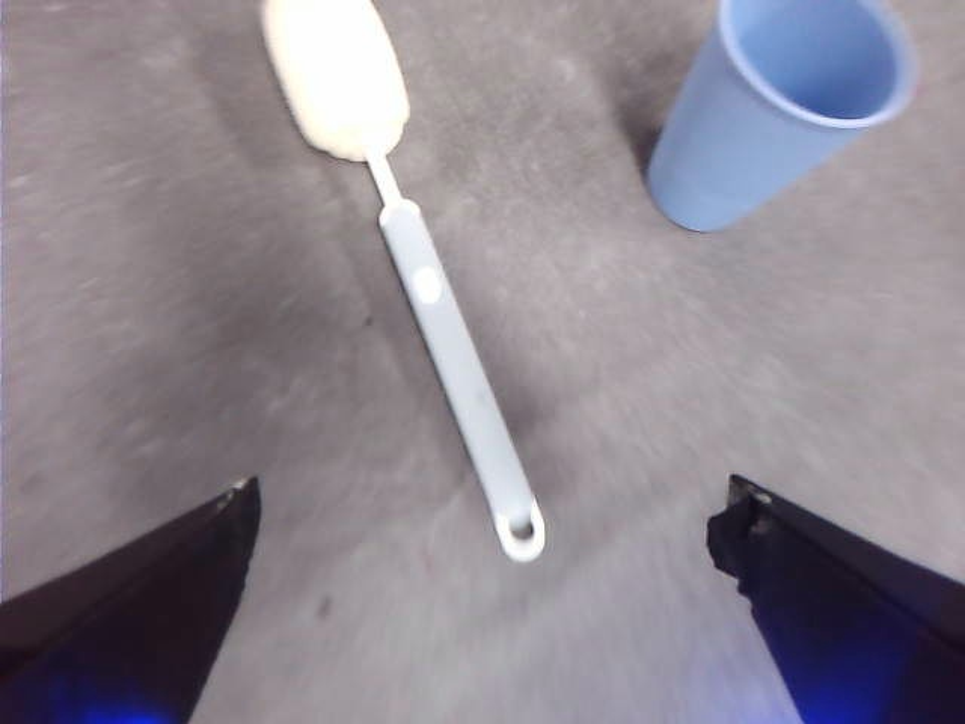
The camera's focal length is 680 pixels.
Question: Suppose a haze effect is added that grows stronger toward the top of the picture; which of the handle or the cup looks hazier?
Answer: the cup

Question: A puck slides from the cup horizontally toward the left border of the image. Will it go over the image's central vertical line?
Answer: yes

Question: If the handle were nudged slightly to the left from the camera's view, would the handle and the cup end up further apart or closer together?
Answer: further apart

